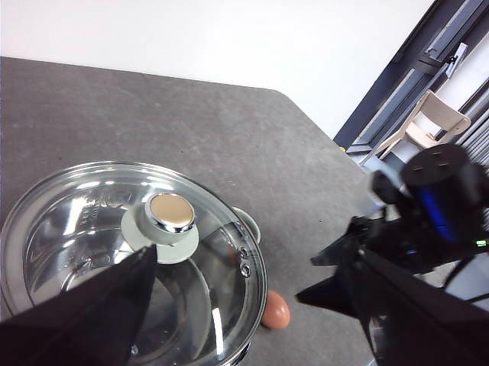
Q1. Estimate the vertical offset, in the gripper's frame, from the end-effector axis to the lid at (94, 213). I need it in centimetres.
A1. 9.0 down

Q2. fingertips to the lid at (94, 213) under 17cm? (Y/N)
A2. N

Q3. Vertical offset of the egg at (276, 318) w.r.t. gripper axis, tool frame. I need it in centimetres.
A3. 26.7 down

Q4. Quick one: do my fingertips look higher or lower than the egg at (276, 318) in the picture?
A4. higher

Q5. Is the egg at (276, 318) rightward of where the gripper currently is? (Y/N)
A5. Y

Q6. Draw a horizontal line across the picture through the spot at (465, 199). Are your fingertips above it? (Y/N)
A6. N

